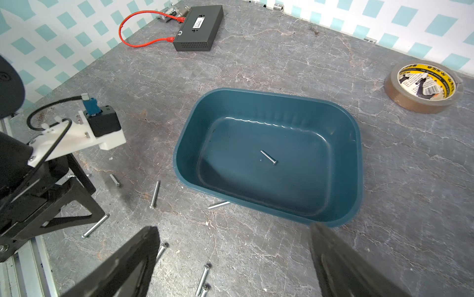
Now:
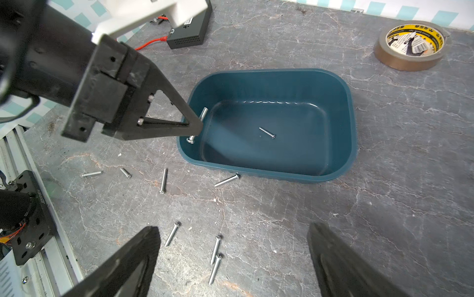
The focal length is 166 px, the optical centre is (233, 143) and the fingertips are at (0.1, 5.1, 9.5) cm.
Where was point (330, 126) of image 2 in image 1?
[334, 161]
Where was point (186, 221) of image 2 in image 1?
[174, 242]
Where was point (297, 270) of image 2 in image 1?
out of view
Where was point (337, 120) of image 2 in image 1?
[343, 158]
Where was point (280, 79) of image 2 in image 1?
[288, 105]
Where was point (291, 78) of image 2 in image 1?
[299, 106]
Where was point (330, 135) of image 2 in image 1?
[334, 170]
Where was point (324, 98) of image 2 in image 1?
[331, 131]
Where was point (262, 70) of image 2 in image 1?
[270, 94]
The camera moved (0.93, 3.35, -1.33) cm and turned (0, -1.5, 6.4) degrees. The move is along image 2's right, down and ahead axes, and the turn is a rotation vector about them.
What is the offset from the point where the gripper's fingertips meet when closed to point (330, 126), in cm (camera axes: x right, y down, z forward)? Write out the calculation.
In image 1: (334, 161)
Lens distortion: small, but non-square pixels can throw off triangulation
Estimated depth ≈ 27.2 cm
Right of the camera ≈ 15.9 cm
Down from the camera ≈ -2.6 cm
From the fingertips = (right, down, depth) − fingertips = (15.9, -2.6, 27.2) − (0.1, 5.1, 9.5) = (15.8, -7.7, 17.7) cm
If I closed now, would that point be between the fingertips? no
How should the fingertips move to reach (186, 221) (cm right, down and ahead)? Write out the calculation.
In image 1: (174, 242)
Lens distortion: small
Without the rotation = (174, 242) rotated by (0, 1.5, -6.4) degrees = (190, 247)
Shift in y = 247 − 221 = 26 px
Pixels from centre = 247 − 143 = 104 px
Depth = (focal length × move down − pixels from centre × move ahead) ÷ shift = (166 × 3.35 − 104 × (-1.33)) ÷ 26 = (556.1 − (-138.32)) ÷ 26 = 694.42 ÷ 26 = 26.7 cm
Right of the camera ≈ -7.7 cm
Down from the camera ≈ 11.6 cm
From the fingertips = (right, down, depth) − fingertips = (-7.7, 11.6, 26.7) − (0.1, 5.1, 9.5) = (-7.8, 6.5, 17.2) cm
If I closed now, would that point be between the fingertips? no
